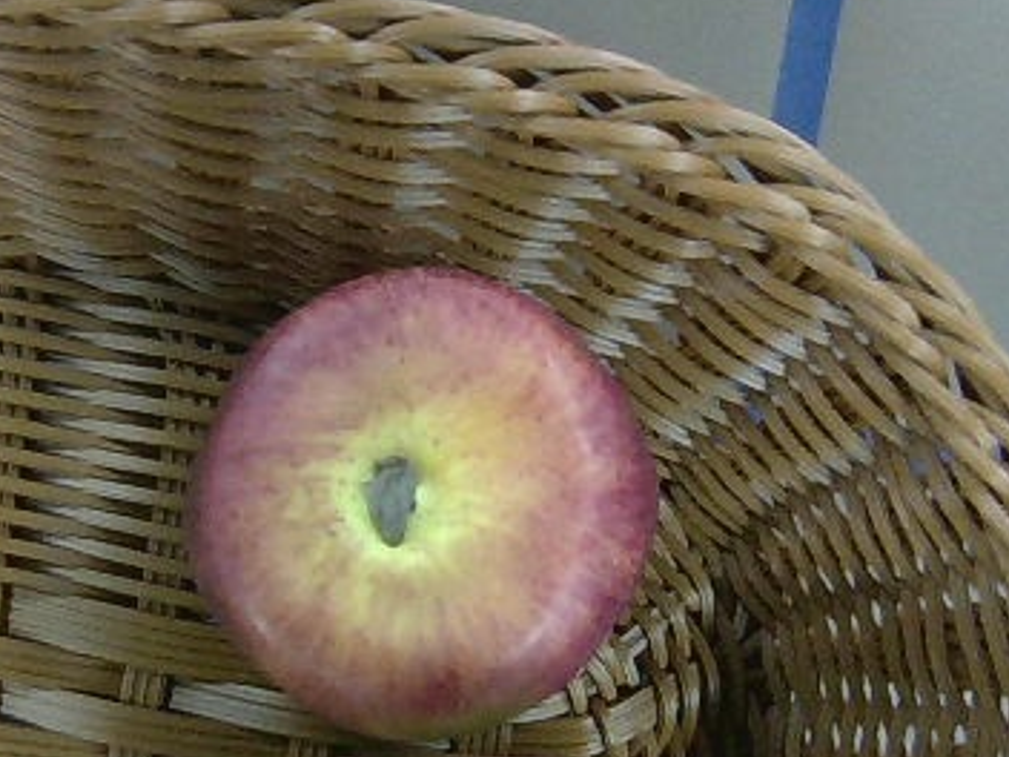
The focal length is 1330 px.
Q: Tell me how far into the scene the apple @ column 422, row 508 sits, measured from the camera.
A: It's roughly 18.7cm from the lens.
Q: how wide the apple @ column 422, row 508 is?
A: 6.7cm wide.
